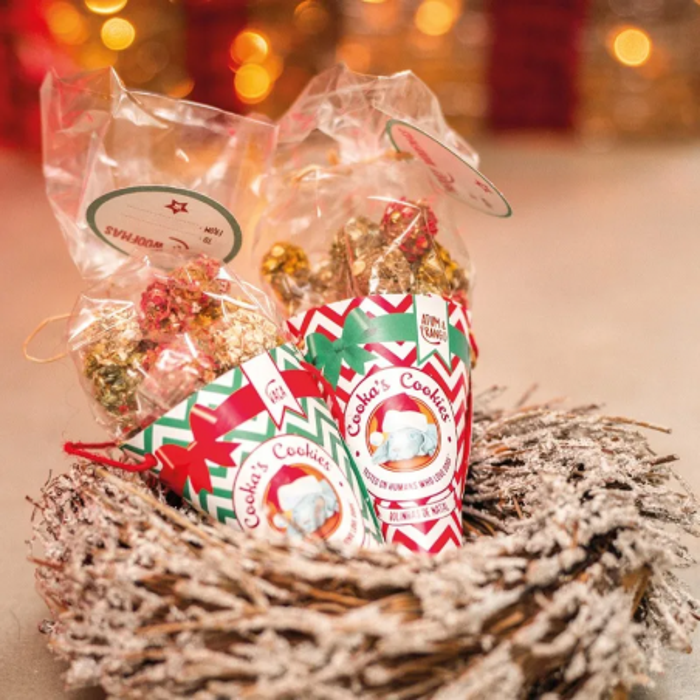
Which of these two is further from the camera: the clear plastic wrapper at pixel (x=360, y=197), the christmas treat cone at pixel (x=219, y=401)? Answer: The clear plastic wrapper, by depth.
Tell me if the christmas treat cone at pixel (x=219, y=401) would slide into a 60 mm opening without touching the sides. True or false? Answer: False
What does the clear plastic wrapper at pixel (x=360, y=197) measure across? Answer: Around 97 mm across.
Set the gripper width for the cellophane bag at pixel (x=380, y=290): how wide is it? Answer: 91 mm wide.
